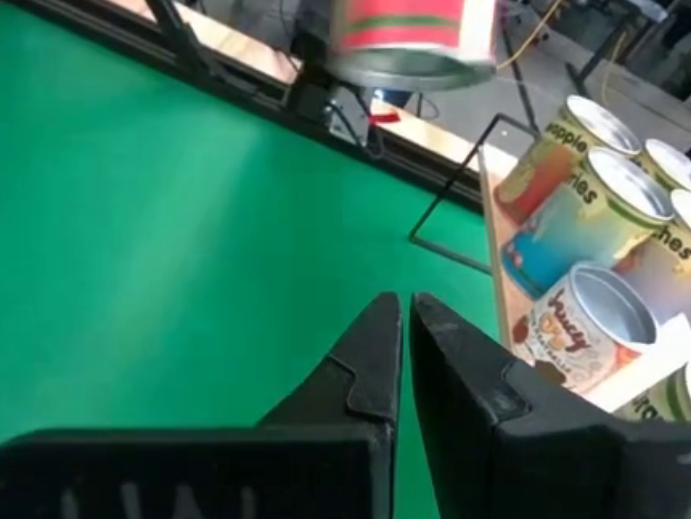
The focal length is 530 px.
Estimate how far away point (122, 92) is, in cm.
58.3
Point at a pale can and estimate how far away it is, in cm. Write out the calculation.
Location: (605, 211)
Opposite edges: (529, 294), (642, 171)
Size in pixels = √((642 − 529)² + (294 − 171)²) = 167 px
Physical size ≈ 11.2 cm
Depth = focal length × physical size ÷ size in pixels = 530 × 11.2 ÷ 167 = 35.5 cm
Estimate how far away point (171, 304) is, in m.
0.421
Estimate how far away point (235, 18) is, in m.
2.549
